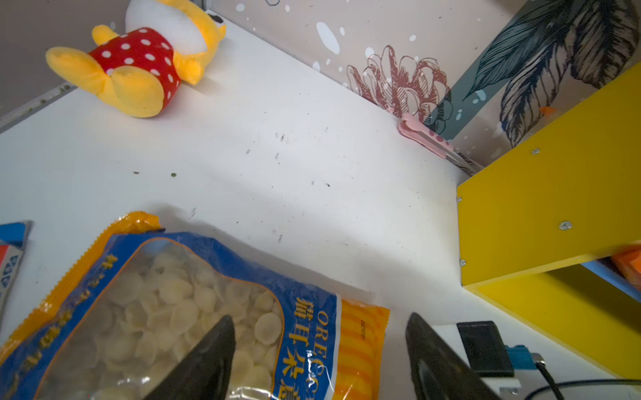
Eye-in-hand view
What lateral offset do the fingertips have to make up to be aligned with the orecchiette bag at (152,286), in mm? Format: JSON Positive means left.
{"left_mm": 115}
